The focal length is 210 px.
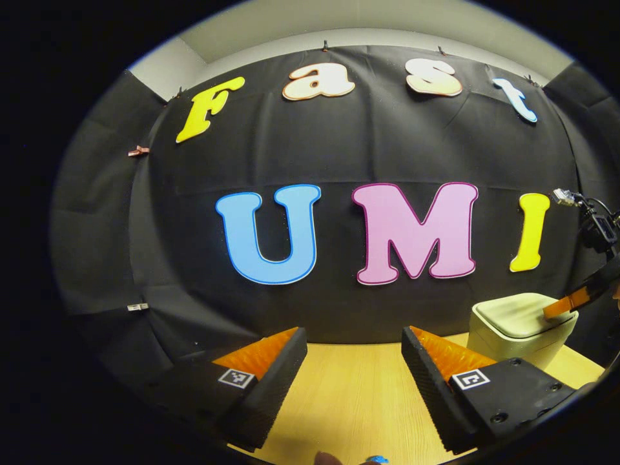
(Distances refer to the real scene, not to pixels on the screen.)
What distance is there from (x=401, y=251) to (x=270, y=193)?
39.7cm

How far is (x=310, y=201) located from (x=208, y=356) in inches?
32.04

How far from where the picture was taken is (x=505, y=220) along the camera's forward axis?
1.284 ft

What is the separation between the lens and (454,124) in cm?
41.9

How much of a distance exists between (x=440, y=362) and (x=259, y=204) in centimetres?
56.4

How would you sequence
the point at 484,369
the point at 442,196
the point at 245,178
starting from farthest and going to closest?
the point at 245,178 → the point at 442,196 → the point at 484,369

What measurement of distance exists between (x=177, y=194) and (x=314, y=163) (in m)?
0.518

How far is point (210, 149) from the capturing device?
0.598 m

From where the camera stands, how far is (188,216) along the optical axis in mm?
627

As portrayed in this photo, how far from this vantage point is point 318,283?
0.570m

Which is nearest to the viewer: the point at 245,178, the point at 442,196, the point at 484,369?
the point at 484,369

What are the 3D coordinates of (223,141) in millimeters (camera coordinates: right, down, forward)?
(-306, -338, 585)

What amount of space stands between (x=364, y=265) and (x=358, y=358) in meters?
0.363

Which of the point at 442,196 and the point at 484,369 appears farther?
the point at 442,196

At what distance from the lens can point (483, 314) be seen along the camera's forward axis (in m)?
0.255

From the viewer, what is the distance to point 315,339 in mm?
624

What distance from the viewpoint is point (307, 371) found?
50.3cm

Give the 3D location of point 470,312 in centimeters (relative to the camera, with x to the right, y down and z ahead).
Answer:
(49.0, 29.5, 45.7)

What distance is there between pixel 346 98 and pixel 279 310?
76.6cm

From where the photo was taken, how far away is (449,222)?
1.499ft

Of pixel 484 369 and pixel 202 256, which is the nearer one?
pixel 484 369

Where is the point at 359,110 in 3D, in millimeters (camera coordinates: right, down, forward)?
(119, -395, 480)

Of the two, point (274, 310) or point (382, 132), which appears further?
point (274, 310)
